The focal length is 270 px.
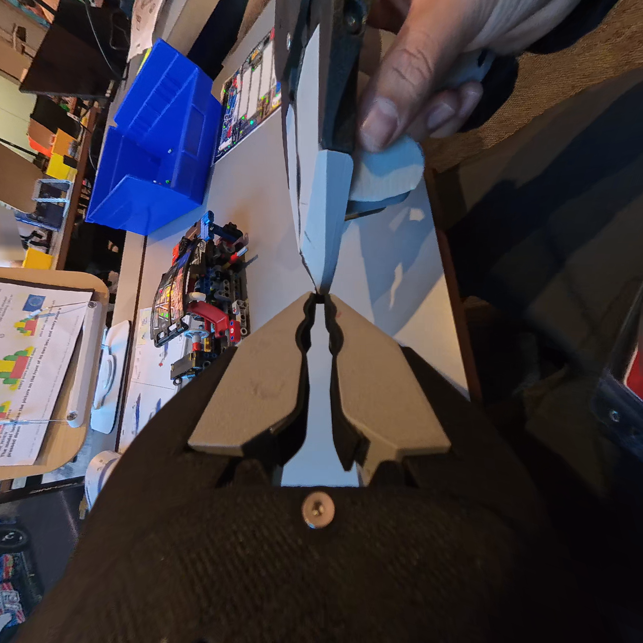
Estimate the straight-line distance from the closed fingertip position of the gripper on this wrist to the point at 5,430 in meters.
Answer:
0.559

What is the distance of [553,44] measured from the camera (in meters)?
0.130

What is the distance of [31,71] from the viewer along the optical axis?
669mm

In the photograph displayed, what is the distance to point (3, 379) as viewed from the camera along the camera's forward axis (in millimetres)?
419

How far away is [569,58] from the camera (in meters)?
0.732

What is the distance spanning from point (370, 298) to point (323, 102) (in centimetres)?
12.8

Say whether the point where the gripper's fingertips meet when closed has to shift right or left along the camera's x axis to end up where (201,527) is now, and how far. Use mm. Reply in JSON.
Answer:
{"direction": "left", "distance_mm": 21}

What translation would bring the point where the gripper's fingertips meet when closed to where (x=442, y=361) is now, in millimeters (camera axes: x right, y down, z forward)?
(74, 39, 11)

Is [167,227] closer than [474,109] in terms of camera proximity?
No

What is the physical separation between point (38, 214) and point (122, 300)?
1585mm

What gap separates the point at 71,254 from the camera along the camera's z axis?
1.727 meters

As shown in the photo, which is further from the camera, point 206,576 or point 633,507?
point 633,507

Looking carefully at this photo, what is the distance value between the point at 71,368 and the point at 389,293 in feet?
1.783

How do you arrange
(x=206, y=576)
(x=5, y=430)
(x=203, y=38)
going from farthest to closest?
(x=203, y=38)
(x=5, y=430)
(x=206, y=576)

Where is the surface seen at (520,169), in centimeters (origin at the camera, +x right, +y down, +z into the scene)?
(19.3, -14.7, 26.1)

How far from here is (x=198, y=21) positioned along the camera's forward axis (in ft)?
1.391

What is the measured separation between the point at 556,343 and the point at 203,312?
333 millimetres

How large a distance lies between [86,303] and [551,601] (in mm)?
644

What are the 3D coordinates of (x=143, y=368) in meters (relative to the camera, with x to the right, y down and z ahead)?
(-0.305, 0.081, 0.462)

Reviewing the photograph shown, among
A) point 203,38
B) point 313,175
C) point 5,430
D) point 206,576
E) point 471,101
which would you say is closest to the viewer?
point 206,576

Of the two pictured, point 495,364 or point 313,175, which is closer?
point 313,175

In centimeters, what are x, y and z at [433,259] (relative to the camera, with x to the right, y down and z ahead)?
(7.4, -4.1, 17.9)

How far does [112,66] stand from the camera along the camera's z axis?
672 mm

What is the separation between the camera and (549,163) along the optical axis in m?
0.243

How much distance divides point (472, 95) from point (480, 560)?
18.6 cm

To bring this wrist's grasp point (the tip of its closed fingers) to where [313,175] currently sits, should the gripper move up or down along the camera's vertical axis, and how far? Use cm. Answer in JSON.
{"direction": "up", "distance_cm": 4.6}

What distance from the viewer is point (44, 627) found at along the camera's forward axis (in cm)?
4.0
